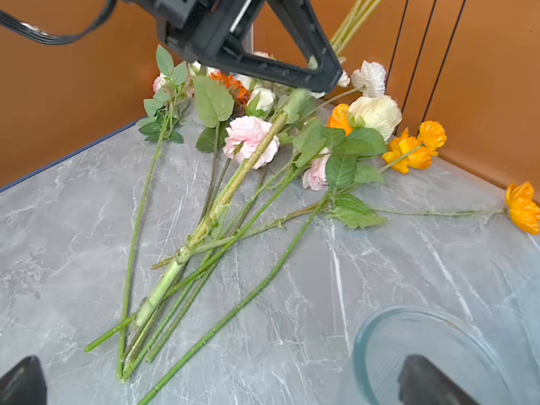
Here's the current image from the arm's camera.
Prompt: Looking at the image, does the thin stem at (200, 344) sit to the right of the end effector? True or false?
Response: False

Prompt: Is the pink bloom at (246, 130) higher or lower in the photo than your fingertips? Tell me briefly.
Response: In the photo, the pink bloom at (246, 130) appears higher than the fingertips.

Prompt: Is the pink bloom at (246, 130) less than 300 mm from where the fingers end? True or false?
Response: False

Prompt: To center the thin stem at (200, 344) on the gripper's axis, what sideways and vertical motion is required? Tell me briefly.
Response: It's 19 mm to the left and 230 mm down.

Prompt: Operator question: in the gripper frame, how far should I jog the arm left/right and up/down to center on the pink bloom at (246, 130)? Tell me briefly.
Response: It's 40 mm to the right and 95 mm down.

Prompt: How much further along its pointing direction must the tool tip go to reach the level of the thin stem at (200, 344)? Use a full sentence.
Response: The gripper's remaining advance to be level with the thin stem at (200, 344) is 191 mm.

